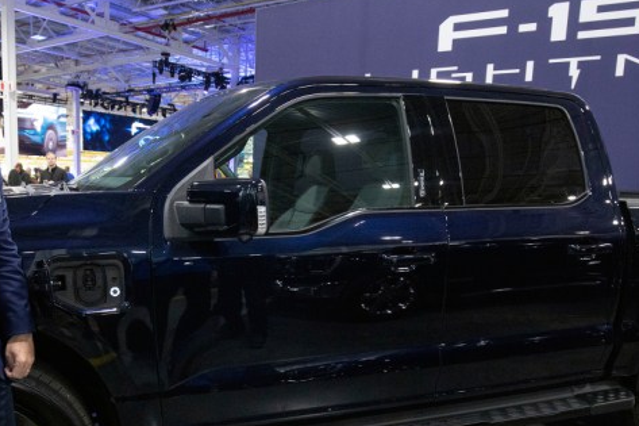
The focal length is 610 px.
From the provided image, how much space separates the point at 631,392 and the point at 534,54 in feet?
13.4

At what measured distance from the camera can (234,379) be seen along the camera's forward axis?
230cm

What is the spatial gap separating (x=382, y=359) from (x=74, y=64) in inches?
985

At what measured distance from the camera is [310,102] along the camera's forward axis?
2.67 metres

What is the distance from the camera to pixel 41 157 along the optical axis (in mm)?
19221

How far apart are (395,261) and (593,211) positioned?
1187 millimetres

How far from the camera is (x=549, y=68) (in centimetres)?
652

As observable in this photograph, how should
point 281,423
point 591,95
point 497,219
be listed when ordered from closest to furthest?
point 281,423 → point 497,219 → point 591,95

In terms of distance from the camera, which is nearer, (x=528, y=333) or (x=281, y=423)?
(x=281, y=423)

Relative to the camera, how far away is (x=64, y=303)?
195 centimetres

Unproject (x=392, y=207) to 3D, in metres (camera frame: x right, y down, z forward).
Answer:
(0.29, -0.01, 2.68)

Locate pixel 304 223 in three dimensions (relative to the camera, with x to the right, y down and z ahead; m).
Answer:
(-0.07, 0.05, 2.52)

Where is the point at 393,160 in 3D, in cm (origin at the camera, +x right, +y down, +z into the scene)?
(31, -22, 280)

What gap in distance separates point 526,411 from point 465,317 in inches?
23.1

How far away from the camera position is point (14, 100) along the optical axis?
14.0 metres

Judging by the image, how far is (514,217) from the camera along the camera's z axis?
9.68 feet

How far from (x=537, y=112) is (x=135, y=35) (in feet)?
58.1

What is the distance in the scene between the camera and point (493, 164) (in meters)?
3.03

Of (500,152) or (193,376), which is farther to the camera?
(500,152)

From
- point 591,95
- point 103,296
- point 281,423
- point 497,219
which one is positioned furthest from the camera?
point 591,95

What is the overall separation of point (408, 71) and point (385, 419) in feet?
16.7

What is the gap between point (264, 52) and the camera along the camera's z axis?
304 inches
